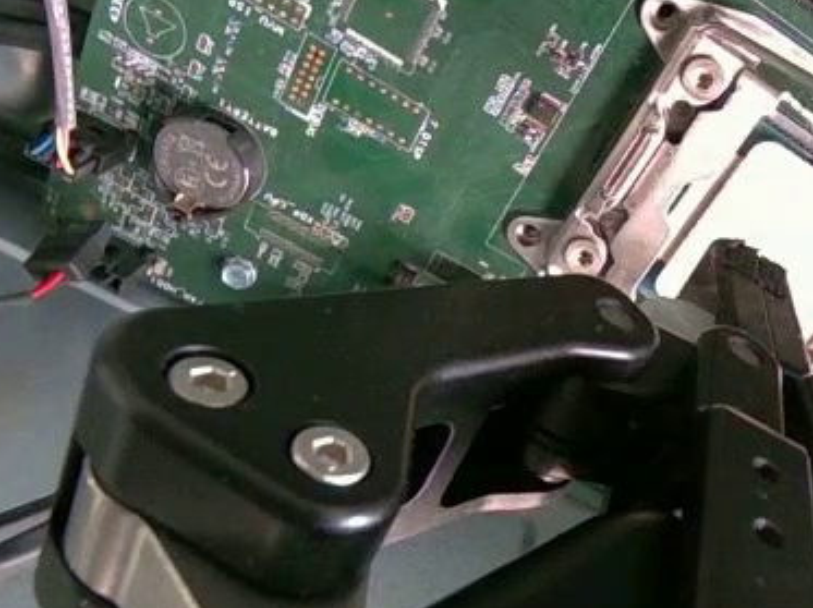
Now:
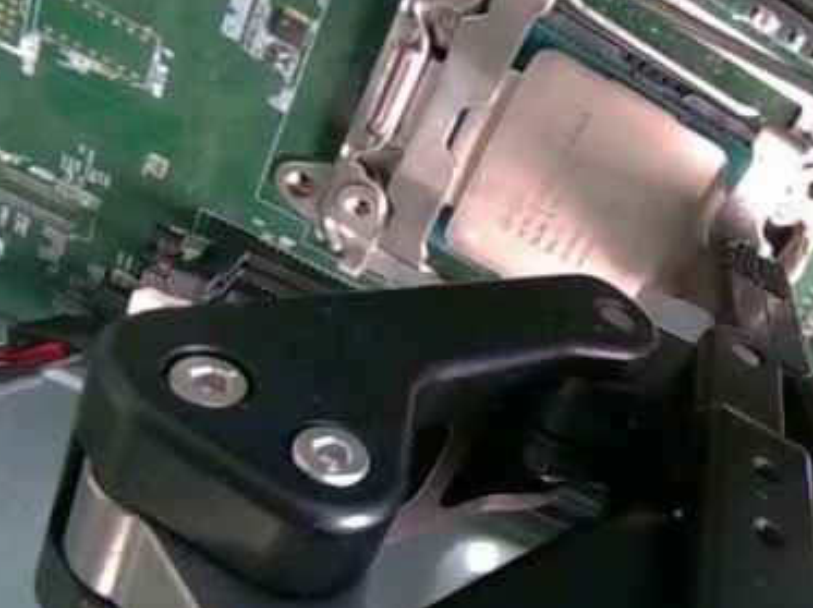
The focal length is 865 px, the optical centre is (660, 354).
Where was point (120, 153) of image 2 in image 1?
[375, 203]
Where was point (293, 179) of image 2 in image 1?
[520, 230]
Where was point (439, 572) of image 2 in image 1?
hidden
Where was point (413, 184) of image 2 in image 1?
[633, 241]
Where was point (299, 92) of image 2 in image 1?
[540, 160]
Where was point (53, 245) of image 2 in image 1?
[299, 275]
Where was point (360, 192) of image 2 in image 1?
[586, 246]
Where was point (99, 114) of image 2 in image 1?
[363, 170]
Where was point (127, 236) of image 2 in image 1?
[367, 271]
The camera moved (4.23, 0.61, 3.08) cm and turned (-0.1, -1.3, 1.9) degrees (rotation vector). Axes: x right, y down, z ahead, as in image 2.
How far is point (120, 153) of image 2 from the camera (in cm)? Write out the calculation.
In image 1: (375, 203)
Lens distortion: small
With the camera's turn undone = (375, 203) rotated by (0.1, 1.3, -1.9) degrees = (392, 212)
Shift in x = 392 - 120 = 272 px
Pixels from centre = 392 - 660 = -268 px
Depth = (focal length × move right - pixels from centre × move ahead) / shift = (865 × 4.23 - (-268) × 3.08) / 272 = (3658.95 - (-825.44)) / 272 = 4484.39 / 272 = 16.5 cm
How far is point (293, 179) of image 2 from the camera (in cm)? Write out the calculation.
In image 1: (520, 230)
Lens distortion: small
With the camera's turn undone = (520, 230) rotated by (0.1, 1.3, -1.9) degrees = (536, 233)
Shift in x = 536 - 293 = 243 px
Pixels from centre = 536 - 660 = -124 px
Depth = (focal length × move right - pixels from centre × move ahead) / shift = (865 × 4.23 - (-124) × 3.08) / 243 = (3658.95 - (-381.92)) / 243 = 4040.87 / 243 = 16.6 cm
